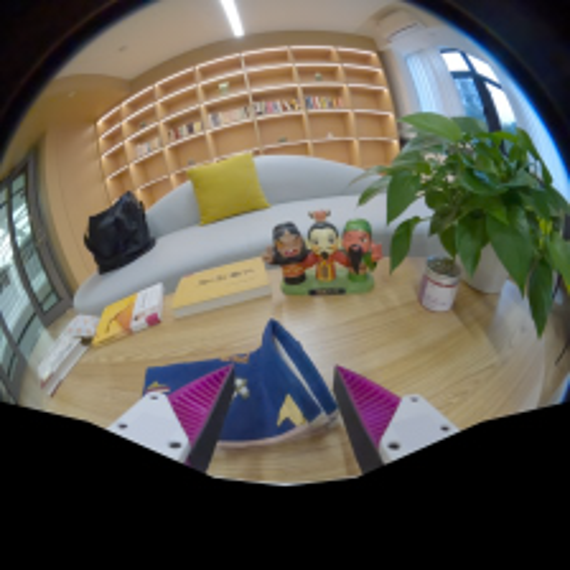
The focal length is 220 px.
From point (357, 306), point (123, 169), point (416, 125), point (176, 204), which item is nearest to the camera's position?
point (416, 125)

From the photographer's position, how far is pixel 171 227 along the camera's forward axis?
121.2cm

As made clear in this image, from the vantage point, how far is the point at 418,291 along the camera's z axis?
36.1cm

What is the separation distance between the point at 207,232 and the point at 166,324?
0.726 meters

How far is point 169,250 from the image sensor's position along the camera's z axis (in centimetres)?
92.4

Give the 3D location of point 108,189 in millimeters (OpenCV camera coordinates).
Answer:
(-2363, -1261, 2009)

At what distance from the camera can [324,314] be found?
35.9cm

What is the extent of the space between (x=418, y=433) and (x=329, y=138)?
9.371 feet

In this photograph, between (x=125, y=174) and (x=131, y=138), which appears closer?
(x=131, y=138)

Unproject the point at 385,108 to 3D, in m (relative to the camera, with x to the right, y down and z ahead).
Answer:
(1.300, -2.286, 1.942)

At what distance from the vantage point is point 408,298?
0.351 meters

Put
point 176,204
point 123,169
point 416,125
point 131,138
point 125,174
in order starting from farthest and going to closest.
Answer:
point 125,174, point 123,169, point 131,138, point 176,204, point 416,125

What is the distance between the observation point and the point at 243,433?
0.664ft

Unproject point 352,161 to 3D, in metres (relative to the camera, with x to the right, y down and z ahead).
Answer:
(0.868, -1.588, 2.477)

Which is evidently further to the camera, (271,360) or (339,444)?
(271,360)

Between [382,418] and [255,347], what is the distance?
10.14 inches

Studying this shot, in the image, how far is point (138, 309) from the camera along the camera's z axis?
42.3cm

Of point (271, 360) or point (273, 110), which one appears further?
point (273, 110)

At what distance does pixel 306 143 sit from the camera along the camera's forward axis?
2292 mm

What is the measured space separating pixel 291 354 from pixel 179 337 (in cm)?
21.3

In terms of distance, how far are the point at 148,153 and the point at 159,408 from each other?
303.5 cm

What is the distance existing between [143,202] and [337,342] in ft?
9.895

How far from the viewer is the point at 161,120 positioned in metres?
1.750
